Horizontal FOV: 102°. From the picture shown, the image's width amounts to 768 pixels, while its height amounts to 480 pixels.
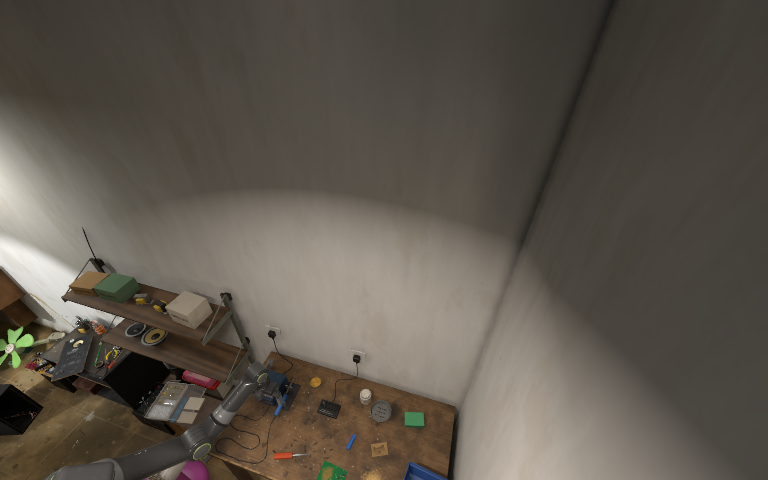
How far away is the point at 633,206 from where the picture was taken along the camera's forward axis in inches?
14.33

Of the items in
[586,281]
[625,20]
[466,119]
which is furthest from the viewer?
[466,119]

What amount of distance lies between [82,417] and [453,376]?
2.58 m

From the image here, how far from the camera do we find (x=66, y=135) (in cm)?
118.9

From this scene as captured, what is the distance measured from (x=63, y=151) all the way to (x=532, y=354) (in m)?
1.79

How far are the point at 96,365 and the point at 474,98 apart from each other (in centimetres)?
264.4

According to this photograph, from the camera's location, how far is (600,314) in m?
0.39

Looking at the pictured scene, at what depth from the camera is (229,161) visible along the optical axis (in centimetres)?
103.4

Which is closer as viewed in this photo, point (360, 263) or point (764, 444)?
point (764, 444)

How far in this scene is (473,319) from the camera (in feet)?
3.75

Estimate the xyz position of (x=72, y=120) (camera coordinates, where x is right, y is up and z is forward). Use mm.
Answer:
(-1125, 432, 1132)

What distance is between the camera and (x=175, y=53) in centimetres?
86.2

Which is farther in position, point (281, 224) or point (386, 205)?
point (281, 224)

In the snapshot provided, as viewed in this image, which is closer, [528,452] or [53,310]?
[528,452]

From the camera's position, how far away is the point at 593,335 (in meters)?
0.40

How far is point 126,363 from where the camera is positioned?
2.06 meters

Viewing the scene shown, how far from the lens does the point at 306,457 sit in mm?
1349

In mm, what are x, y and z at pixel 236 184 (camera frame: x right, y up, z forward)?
(-511, 192, 1085)

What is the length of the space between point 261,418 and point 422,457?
0.76m

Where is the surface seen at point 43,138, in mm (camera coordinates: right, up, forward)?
(-1345, 401, 1239)

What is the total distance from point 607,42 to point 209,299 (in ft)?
5.90

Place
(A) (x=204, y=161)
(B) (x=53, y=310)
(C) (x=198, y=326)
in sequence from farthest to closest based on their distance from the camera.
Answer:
(B) (x=53, y=310), (C) (x=198, y=326), (A) (x=204, y=161)

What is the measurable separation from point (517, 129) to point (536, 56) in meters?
0.15
